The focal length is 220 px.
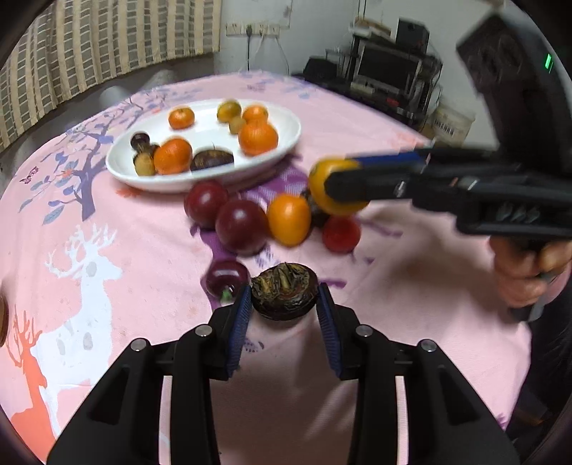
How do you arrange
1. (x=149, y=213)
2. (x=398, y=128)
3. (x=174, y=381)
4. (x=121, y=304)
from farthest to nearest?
(x=398, y=128), (x=149, y=213), (x=121, y=304), (x=174, y=381)

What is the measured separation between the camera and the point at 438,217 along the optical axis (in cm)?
20.9

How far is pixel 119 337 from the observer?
108 millimetres

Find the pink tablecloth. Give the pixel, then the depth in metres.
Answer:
(107, 215), 0.173 metres

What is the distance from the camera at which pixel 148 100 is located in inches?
15.75

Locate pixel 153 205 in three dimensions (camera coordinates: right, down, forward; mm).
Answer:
(-125, -29, 184)

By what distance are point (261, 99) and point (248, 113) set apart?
18.6cm

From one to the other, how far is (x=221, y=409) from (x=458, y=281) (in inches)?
8.58

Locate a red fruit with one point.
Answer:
[340,234]

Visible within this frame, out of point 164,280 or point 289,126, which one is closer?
point 164,280

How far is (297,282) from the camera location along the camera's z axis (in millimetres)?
112

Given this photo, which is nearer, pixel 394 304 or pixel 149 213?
pixel 394 304

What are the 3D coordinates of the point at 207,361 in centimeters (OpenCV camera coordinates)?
(-2.6, 4.4, 6.4)

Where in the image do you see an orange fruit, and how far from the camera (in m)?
[289,219], 0.155 m

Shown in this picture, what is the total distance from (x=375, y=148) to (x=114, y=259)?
357 mm

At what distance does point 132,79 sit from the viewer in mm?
631

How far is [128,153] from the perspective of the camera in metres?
0.227

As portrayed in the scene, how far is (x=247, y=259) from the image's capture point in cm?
16.2

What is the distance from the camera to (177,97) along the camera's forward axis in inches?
16.55

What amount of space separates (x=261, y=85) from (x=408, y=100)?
30.65 inches
